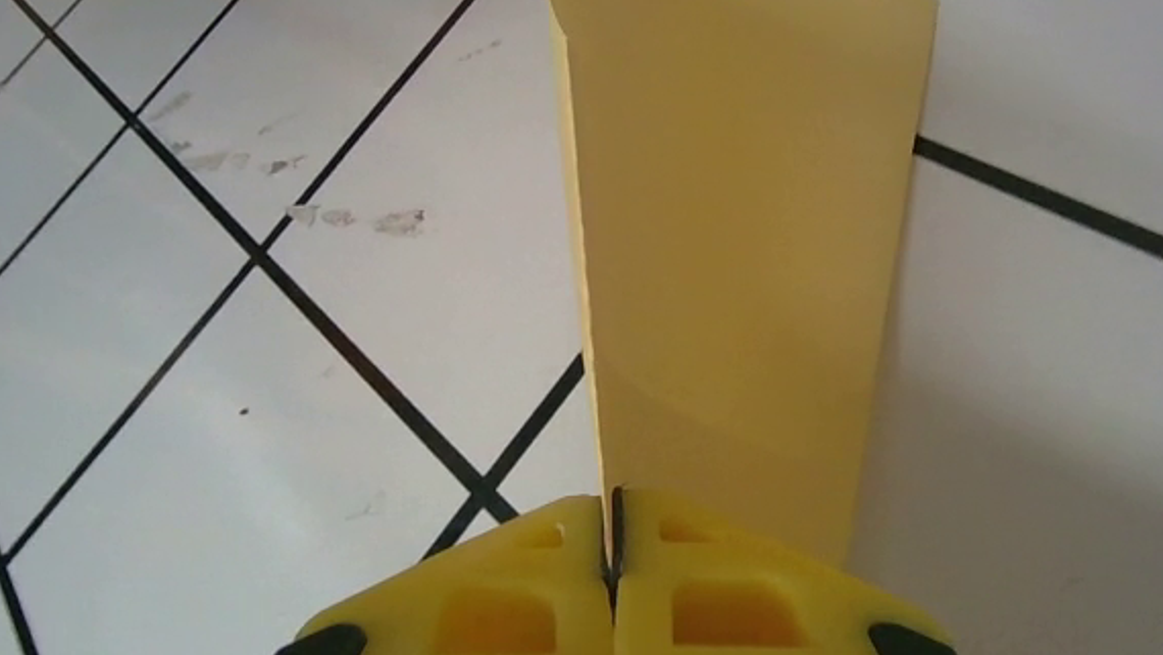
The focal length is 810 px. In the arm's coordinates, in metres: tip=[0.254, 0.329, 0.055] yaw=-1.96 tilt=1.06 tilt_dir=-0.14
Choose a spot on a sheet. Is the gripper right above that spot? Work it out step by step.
Sheet: pixel (741, 256)
Where the gripper would land: (728, 591)
Offset right in the picture ≈ 0.010 m
Offset up in the picture ≈ 0.054 m
Picture right, in the arm's axes = (cos(yaw), sin(yaw)) = (cos(-1.96), sin(-1.96)) = (-0.379, -0.925)
Picture up, in the arm's axes = (-sin(yaw), cos(yaw)) = (0.925, -0.379)
Move = offset right × picture right + offset up × picture up = 0.010 × (-0.379, -0.925) + 0.054 × (0.925, -0.379) = (0.046, -0.030) m
Goal = tip + move = (0.254, 0.329) + (0.046, -0.030) = (0.300, 0.299) m
Distance to move = √(0.046² + (-0.030)²) = 0.055 m
Lined up (within 0.02 m)? 0.055 ≥ 0.02, so no
